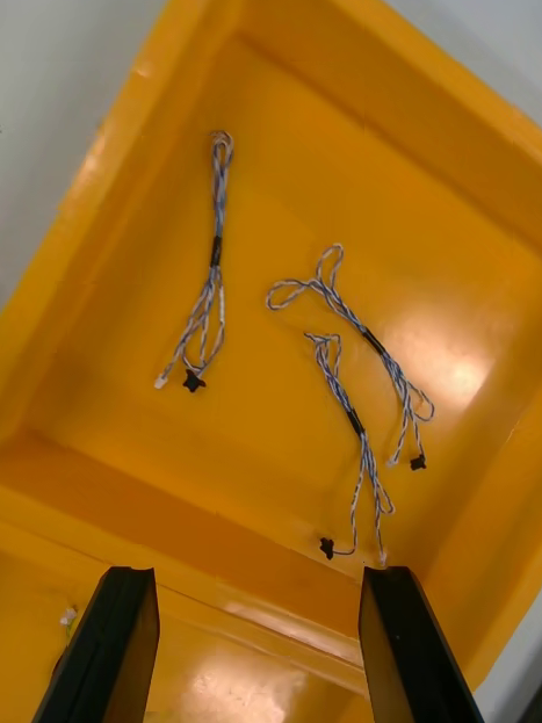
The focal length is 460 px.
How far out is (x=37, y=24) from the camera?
24.4 cm

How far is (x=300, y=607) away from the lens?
0.863 ft

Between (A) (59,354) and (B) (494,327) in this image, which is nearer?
(A) (59,354)

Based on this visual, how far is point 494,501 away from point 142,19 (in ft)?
1.24

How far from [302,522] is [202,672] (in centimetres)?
12.9

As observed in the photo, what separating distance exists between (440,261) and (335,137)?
105 millimetres

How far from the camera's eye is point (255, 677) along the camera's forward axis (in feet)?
1.08

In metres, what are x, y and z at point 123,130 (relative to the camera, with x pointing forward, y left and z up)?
(0.204, 0.067, 0.105)

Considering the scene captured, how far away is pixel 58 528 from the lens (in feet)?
0.74

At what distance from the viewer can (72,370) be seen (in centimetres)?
27.5

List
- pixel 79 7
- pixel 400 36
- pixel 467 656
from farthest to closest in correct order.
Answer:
pixel 467 656 → pixel 79 7 → pixel 400 36

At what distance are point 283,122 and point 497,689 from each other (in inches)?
17.99

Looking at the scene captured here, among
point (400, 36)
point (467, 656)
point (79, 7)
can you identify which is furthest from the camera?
point (467, 656)

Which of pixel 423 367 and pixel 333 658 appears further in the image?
pixel 423 367

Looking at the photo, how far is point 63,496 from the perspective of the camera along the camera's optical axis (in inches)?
9.36

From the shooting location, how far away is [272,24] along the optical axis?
0.24m

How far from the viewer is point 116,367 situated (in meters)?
0.28

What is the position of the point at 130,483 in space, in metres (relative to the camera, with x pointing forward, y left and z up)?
(0.284, 0.088, -0.076)

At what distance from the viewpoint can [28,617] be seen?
294 millimetres

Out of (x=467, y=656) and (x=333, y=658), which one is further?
(x=467, y=656)

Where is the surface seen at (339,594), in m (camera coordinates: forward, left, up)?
(0.302, -0.045, -0.154)

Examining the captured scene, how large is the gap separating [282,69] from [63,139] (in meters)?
0.14
